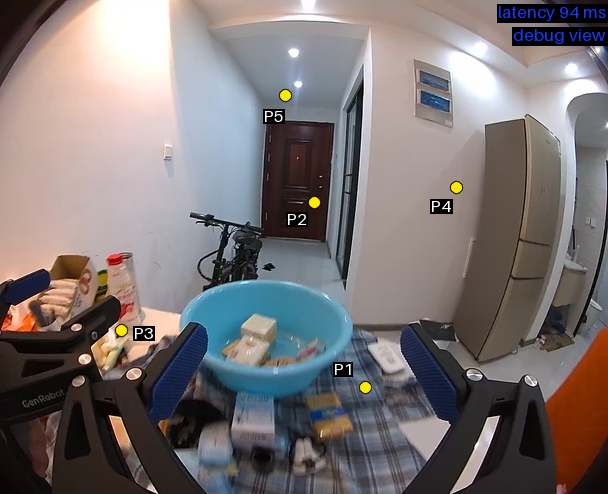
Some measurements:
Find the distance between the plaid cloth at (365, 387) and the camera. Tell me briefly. About 36.3 cm from the camera.
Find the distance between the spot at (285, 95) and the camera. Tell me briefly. About 295.5 cm from the camera.
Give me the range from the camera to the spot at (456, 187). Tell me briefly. Estimated at 136.5 cm.
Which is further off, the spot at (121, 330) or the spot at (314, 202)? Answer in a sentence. That would be the spot at (314, 202).
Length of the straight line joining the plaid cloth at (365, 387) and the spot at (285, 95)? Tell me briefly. Estimated: 376.5 cm.
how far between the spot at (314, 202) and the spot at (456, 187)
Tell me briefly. Just about 280.7 cm.
